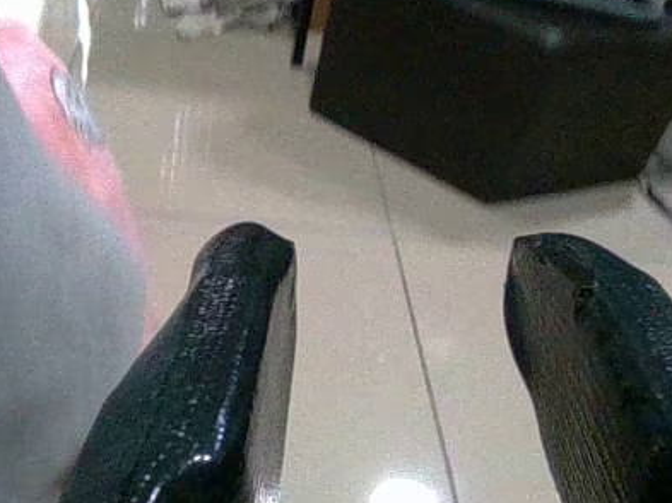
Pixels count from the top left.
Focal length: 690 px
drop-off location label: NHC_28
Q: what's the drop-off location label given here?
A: NHC_28
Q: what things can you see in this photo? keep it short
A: two black gripper fingers, a dark boxy object, a pink and grey object, a shiny tiled floor
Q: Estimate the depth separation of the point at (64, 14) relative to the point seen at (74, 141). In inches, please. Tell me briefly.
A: Estimated 27.0 in.
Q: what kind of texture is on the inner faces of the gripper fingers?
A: fine ridges
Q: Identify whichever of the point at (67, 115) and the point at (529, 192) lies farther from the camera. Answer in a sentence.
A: The point at (529, 192) is further.
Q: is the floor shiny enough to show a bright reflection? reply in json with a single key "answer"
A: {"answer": "yes"}
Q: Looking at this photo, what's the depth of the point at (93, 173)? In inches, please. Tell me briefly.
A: Around 22.9 in.
